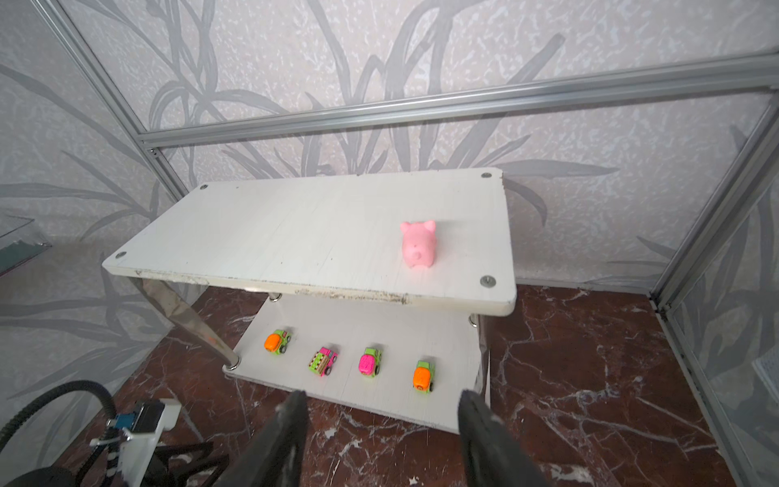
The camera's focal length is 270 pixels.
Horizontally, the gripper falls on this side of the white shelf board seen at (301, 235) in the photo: right
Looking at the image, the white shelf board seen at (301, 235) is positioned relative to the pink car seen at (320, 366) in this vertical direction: up.
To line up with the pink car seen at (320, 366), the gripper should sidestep left.
